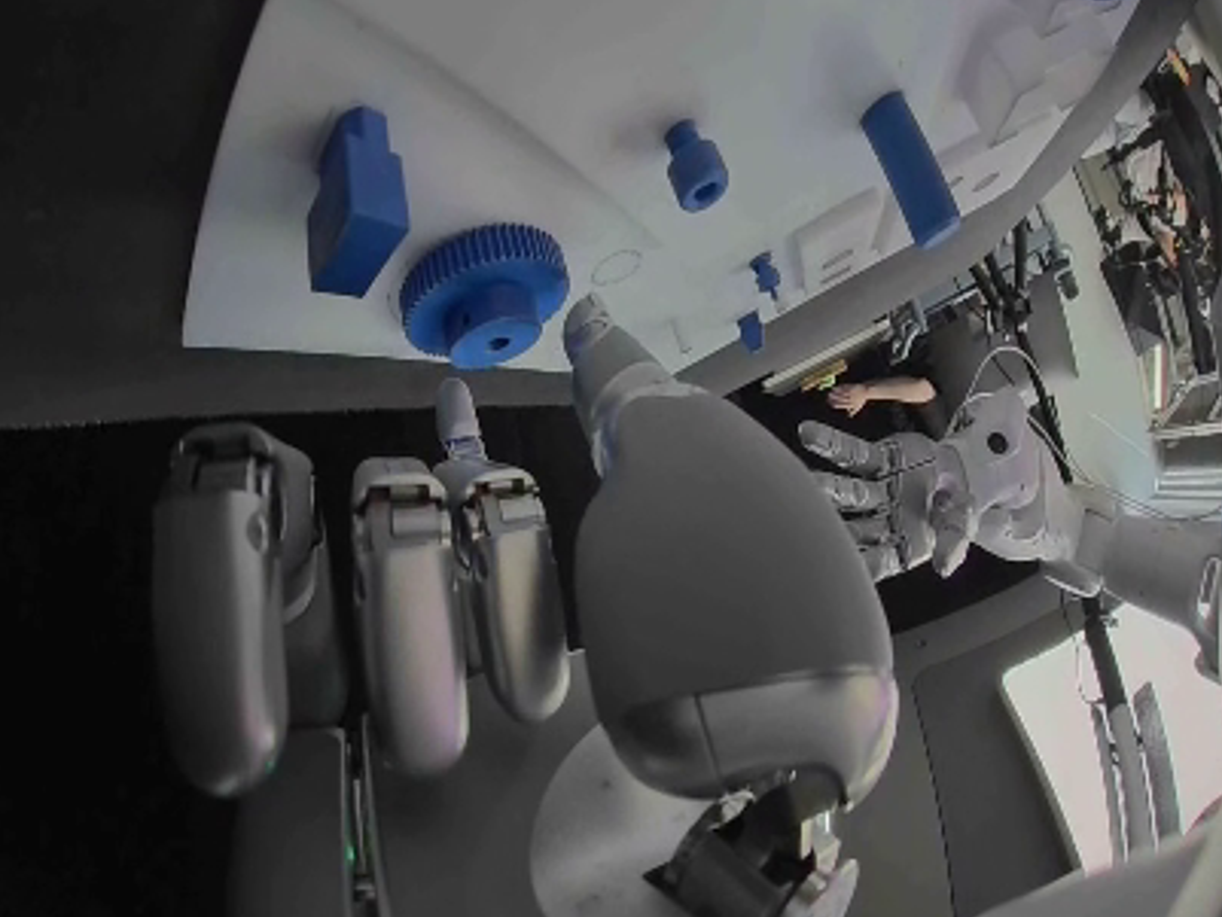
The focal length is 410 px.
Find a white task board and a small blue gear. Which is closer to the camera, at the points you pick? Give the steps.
White task board: at (519, 41), depth ≈ 5.5 cm
Small blue gear: at (476, 300), depth ≈ 12.2 cm
Depths: 5.5 < 12.2
Closer to the camera: white task board
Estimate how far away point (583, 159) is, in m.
0.085
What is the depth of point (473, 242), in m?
0.113
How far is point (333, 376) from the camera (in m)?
0.166
